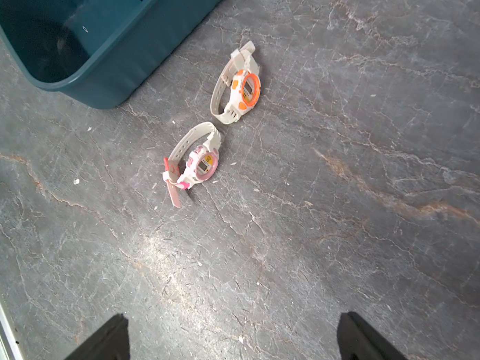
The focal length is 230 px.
Which direction and how far sideways to align the fingertips with the orange-and-white watch @ [241, 88], in centimetres? Answer in JSON. Count right as positive. -> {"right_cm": 0.6}
Which direction and how far sideways to align the fingertips with the pink-and-white watch @ [197, 161], in centimetres? Answer in JSON. Use signs: + is right. -> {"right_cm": -3.1}
How far ahead along the tool axis is the pink-and-white watch @ [197, 161] from the TCP, in centimetres? Answer in JSON. -> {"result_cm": 13.1}
Based on the wrist camera, what up or down move of the end effector aligns it with the pink-and-white watch @ [197, 161], in centimetres? Answer in JSON. Positive means down. -> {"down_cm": -2.7}
